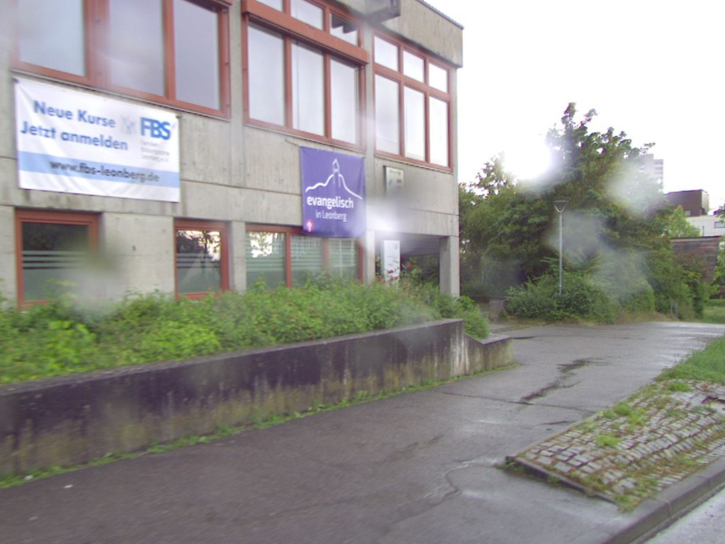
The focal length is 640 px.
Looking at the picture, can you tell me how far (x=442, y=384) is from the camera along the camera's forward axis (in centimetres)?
923

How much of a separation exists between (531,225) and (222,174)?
69.4 ft

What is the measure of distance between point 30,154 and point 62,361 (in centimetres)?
297

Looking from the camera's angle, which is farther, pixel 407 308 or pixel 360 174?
pixel 360 174

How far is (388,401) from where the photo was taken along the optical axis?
25.3 feet

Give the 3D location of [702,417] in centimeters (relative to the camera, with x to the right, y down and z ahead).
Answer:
(358, 151, 748)

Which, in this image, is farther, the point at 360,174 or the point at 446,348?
the point at 360,174

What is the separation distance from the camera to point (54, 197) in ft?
23.3

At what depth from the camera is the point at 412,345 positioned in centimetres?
905

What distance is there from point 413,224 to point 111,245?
7.86 metres

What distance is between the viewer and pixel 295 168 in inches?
430

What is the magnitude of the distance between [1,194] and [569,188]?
24.4 metres

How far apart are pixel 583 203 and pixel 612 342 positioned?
1219cm

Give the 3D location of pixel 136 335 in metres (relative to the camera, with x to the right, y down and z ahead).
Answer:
(-2.26, 0.61, 6.16)

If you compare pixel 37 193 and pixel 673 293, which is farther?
pixel 673 293

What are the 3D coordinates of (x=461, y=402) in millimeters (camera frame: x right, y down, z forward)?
(1167, 1514, 7977)

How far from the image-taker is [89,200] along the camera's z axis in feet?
24.7

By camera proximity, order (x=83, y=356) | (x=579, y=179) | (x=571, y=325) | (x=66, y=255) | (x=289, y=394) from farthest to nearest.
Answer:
(x=579, y=179) → (x=571, y=325) → (x=66, y=255) → (x=289, y=394) → (x=83, y=356)

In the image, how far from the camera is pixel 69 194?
729 cm

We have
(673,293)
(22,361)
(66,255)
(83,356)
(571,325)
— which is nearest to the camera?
(22,361)

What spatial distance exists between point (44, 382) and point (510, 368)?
8.34 metres

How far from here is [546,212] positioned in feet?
87.7

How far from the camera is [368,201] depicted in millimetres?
12802
